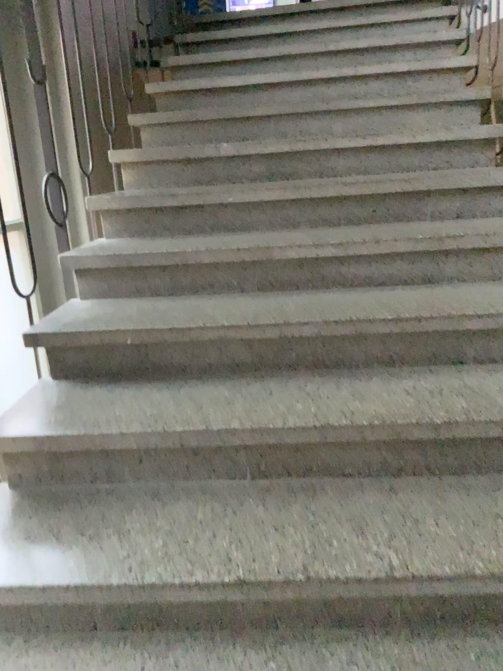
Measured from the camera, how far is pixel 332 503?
1282 millimetres

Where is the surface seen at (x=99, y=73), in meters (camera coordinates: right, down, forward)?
(-0.83, -1.41, 3.09)

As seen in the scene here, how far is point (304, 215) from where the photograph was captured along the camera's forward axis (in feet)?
6.99

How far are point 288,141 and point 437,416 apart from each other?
1.55 meters

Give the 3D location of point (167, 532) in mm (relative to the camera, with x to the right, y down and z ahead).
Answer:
(-179, 440, 1208)

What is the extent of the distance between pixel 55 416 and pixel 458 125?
6.30 feet

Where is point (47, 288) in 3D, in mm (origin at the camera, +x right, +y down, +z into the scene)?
(-834, -163, 2297)

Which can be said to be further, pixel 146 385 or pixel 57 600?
pixel 146 385

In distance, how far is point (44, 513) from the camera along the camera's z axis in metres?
1.30

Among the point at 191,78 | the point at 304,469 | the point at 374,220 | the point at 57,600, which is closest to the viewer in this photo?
the point at 57,600

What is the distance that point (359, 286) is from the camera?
178 centimetres

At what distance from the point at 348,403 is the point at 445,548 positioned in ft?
1.38

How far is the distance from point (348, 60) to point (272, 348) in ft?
6.27

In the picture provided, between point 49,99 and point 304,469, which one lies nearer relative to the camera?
point 304,469

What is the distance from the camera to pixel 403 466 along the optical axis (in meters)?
1.33

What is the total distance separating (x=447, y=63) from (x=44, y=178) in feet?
6.26

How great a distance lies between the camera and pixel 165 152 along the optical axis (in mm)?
2373

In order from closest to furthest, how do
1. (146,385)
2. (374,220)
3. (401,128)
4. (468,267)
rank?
(146,385), (468,267), (374,220), (401,128)

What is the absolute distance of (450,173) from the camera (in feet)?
6.53

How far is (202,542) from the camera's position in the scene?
3.80 ft

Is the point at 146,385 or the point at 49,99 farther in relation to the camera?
the point at 49,99

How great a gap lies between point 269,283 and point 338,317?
330 mm

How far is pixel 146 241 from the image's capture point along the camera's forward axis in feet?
6.36
